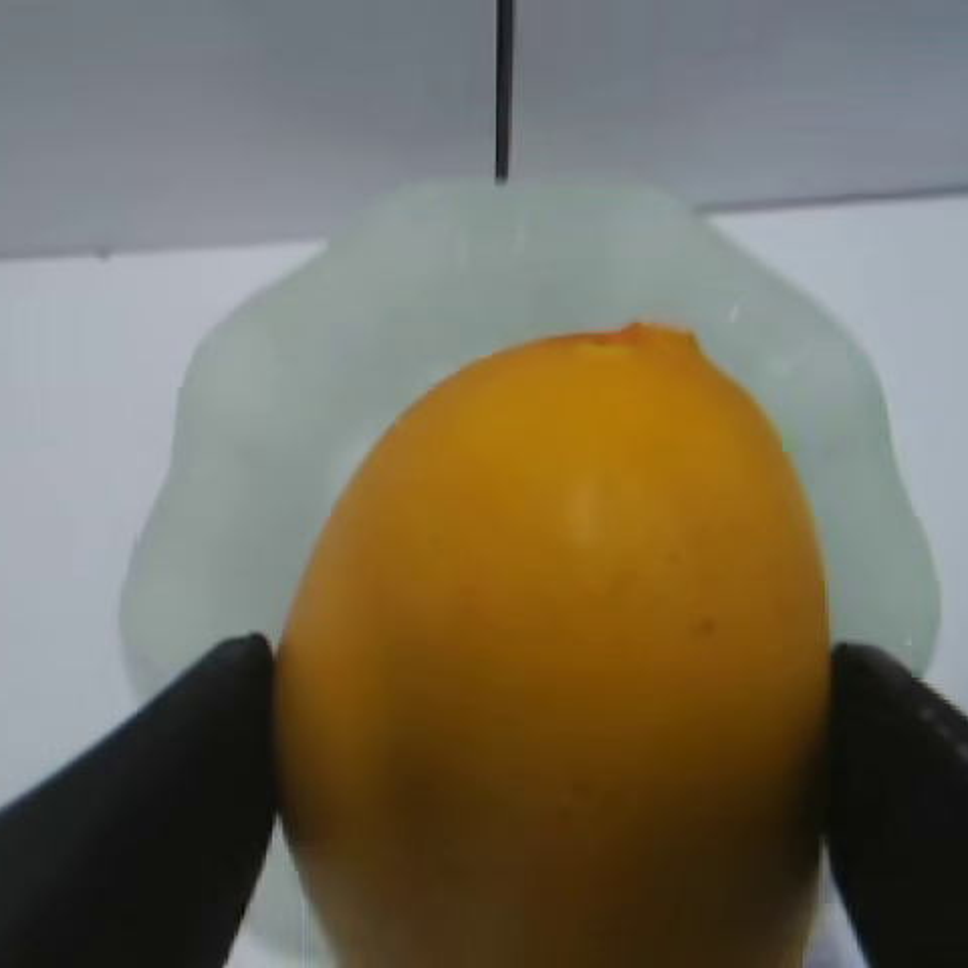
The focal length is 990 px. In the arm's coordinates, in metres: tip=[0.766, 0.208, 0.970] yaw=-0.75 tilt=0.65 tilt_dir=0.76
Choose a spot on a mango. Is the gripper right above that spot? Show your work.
Mango: pixel (557, 664)
Spot straight below the gripper: (546, 741)
Gap right in the picture ≈ -0.001 m
Gap up in the picture ≈ 0.007 m
Picture right, in the arm's axes = (cos(yaw), sin(yaw)) = (cos(-0.75), sin(-0.75)) = (0.732, -0.682)
Picture up, in the arm's axes = (-sin(yaw), cos(yaw)) = (0.682, 0.732)
Move = gap right · picture right + gap up · picture up = -0.001 · (0.732, -0.682) + 0.007 · (0.682, 0.732) = (0.004, 0.006) m
Target = tip + move = (0.766, 0.208) + (0.004, 0.006) = (0.770, 0.214) m
Distance to move = √(0.004² + 0.006²) = 0.007 m
Lined up (within 0.02 m)? 0.007 < 0.02, so yes
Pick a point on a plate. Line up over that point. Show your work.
Plate: pixel (243, 487)
Spot straight below the gripper: (546, 741)
Gap right in the picture ≈ -0.075 m
Gap up in the picture ≈ 0.068 m
Picture right, in the arm's axes = (cos(yaw), sin(yaw)) = (cos(-0.75), sin(-0.75)) = (0.732, -0.682)
Picture up, in the arm's axes = (-sin(yaw), cos(yaw)) = (0.682, 0.732)
Move = gap right · picture right + gap up · picture up = -0.075 · (0.732, -0.682) + 0.068 · (0.682, 0.732) = (-0.009, 0.101) m
Target = tip + move = (0.766, 0.208) + (-0.009, 0.101) = (0.757, 0.309) m
Distance to move = √((-0.009)² + 0.101²) = 0.101 m
Lined up before moving (within 0.02 m)? 0.101 ≥ 0.02, so no
